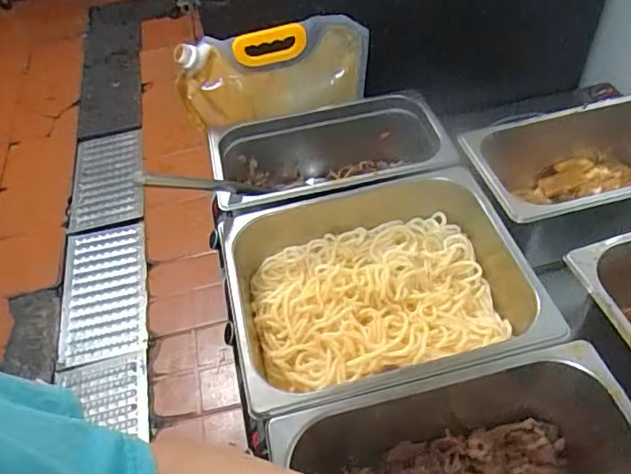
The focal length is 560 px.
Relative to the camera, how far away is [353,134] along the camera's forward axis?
87.0 cm

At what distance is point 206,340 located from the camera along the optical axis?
1.802 meters

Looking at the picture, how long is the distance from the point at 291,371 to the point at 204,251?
153.5 cm

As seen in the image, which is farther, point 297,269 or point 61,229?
point 61,229

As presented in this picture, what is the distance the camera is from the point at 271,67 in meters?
0.812

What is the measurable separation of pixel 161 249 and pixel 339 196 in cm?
160.9

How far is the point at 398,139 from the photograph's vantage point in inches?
34.61

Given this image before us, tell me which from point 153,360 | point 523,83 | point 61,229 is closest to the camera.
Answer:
point 523,83

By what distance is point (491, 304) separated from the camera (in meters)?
0.666

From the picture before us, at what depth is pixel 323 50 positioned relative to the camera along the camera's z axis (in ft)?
2.600

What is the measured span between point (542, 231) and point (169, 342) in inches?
54.89

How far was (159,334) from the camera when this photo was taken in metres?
1.849

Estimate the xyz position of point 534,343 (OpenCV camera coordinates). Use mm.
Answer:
(211, 102, 536)

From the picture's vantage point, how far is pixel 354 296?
0.656 metres

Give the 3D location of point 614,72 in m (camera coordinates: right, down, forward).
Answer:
(0.573, -0.315, 1.069)

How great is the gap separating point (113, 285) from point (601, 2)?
1.785 metres

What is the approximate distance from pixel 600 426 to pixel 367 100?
52.3 cm

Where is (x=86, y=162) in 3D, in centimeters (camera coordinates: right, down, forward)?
(-111.3, -36.0, 271.2)

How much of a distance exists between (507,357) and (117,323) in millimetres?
1712

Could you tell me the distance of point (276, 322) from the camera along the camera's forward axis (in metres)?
0.647

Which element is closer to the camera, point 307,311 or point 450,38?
point 307,311

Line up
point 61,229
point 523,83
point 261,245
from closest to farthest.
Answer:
1. point 261,245
2. point 523,83
3. point 61,229

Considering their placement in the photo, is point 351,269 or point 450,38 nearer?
point 351,269
